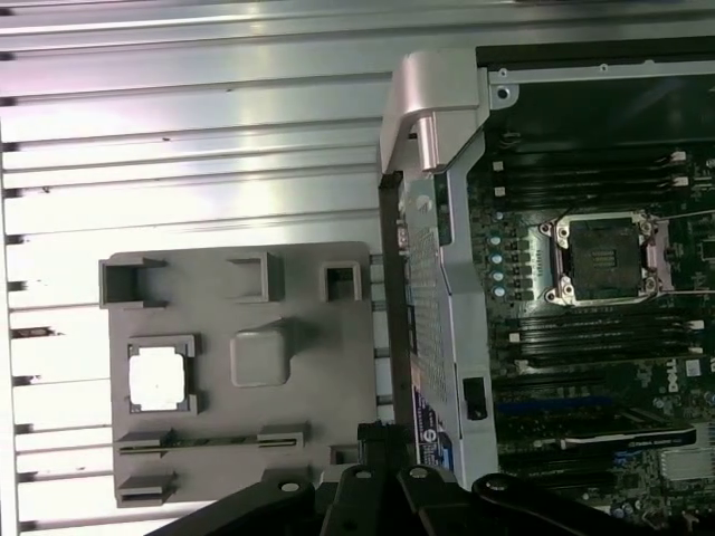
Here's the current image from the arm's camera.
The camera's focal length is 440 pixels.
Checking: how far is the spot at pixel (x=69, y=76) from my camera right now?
approximately 37.7 centimetres
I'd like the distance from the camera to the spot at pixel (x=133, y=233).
approximately 37.3 centimetres
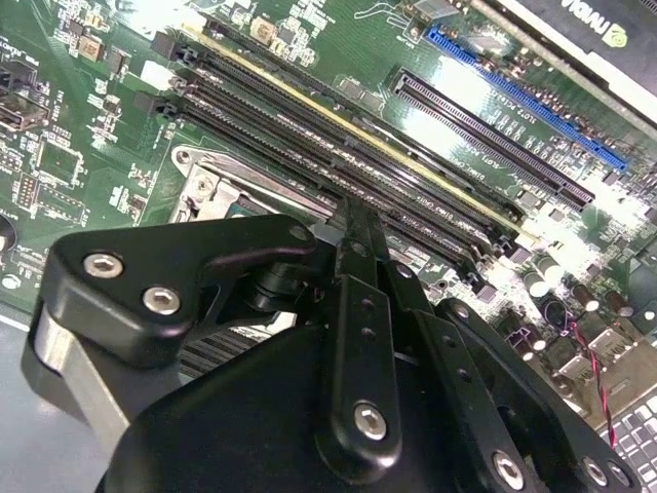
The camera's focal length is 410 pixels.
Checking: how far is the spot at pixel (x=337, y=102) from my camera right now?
approximately 15.2 centimetres
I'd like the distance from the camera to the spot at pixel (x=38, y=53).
approximately 15.1 centimetres
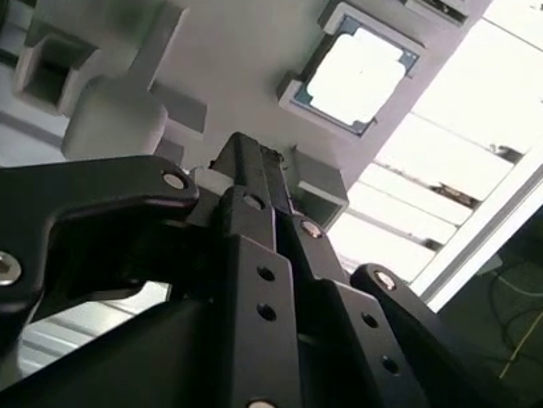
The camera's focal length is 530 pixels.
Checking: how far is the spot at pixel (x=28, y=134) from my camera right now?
approximately 32.0 centimetres
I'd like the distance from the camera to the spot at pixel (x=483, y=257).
approximately 39.2 centimetres
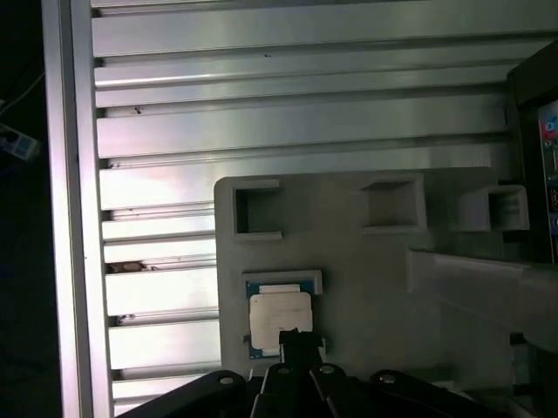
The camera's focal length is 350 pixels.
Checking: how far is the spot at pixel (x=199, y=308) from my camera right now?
approximately 25.8 centimetres
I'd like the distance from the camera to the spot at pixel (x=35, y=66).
approximately 107.4 centimetres
